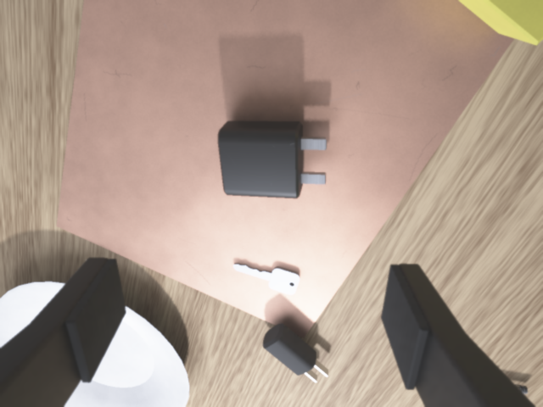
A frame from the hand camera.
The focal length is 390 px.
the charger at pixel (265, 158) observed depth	21.9 centimetres
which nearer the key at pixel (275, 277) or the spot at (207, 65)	the spot at (207, 65)
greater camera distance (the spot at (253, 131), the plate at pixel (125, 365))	the plate at pixel (125, 365)
